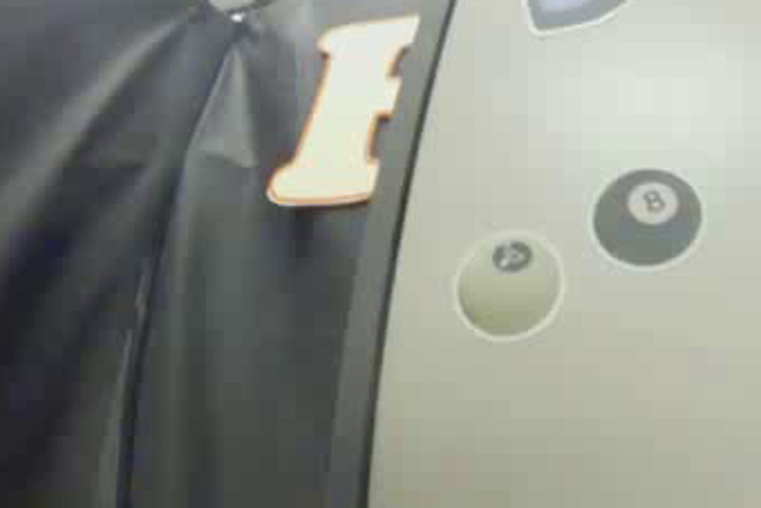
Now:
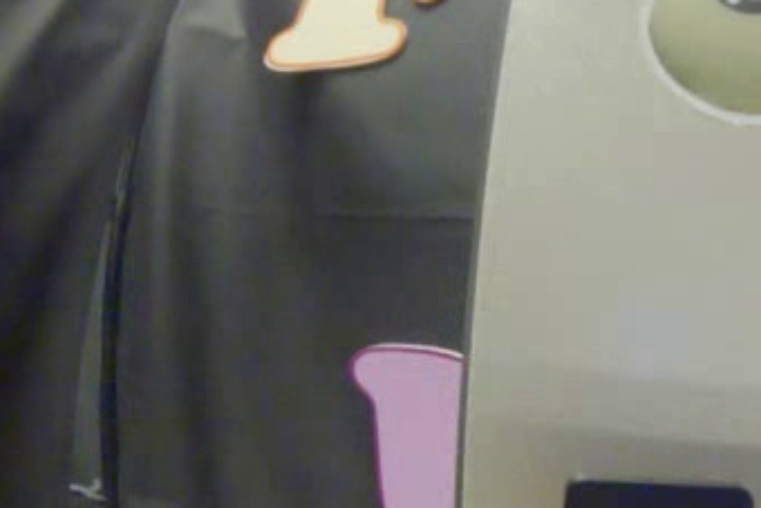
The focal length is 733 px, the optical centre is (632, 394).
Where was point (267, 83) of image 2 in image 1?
[271, 212]
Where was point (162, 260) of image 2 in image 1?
[177, 371]
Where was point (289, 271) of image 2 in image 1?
[285, 389]
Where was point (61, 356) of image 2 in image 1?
[84, 447]
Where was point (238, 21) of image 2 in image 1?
[248, 149]
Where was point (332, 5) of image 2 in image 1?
[325, 144]
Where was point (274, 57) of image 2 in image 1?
[275, 190]
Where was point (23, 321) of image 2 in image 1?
[52, 413]
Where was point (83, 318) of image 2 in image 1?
[106, 416]
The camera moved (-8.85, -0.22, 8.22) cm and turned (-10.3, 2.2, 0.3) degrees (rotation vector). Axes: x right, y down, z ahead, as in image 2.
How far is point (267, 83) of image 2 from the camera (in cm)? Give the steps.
In image 1: (271, 212)
Lens distortion: too large to triangulate
Depth ≈ 67.1 cm
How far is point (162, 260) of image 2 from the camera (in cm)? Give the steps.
In image 1: (177, 371)
Lens distortion: too large to triangulate
Depth ≈ 69.5 cm
